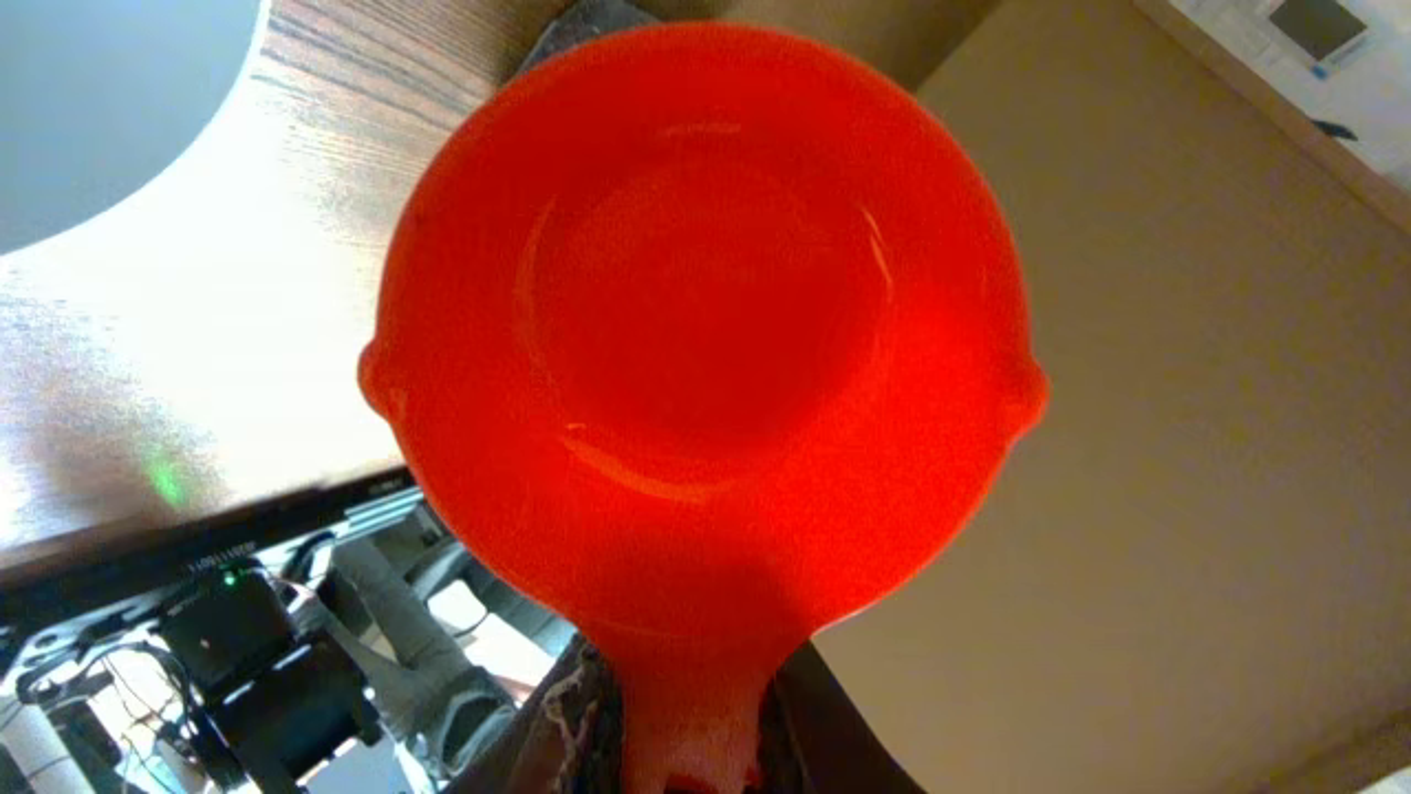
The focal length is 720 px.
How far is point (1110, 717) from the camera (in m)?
0.745
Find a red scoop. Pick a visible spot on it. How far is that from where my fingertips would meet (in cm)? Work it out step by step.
Where the fingertips would meet: at (699, 651), depth ≈ 9.5 cm
Red scoop: at (702, 382), depth ≈ 9.0 cm
Ahead = object depth - fingertip depth = 9.0 - 9.5 = -0.5 cm
Right of the fingertips ≈ 0.0 cm
Down from the fingertips ≈ -3.6 cm
Total distance = √(ahead² + right² + down²) = √((-0.5)² + 0.0² + (-3.6)²) = 3.6 cm
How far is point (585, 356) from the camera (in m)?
0.089
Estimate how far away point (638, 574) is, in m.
0.086
